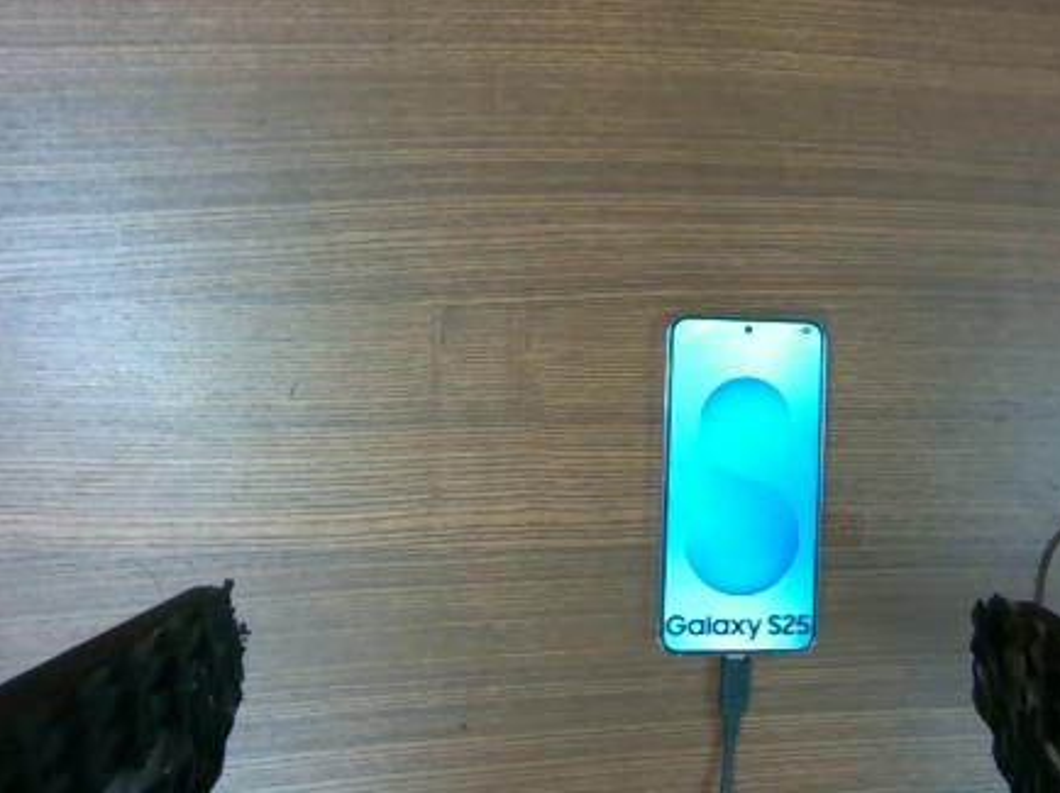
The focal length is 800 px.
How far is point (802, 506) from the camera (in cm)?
34.9
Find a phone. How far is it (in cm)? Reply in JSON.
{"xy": [746, 364], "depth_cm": 34.7}
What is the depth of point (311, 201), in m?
0.332
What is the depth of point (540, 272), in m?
0.344
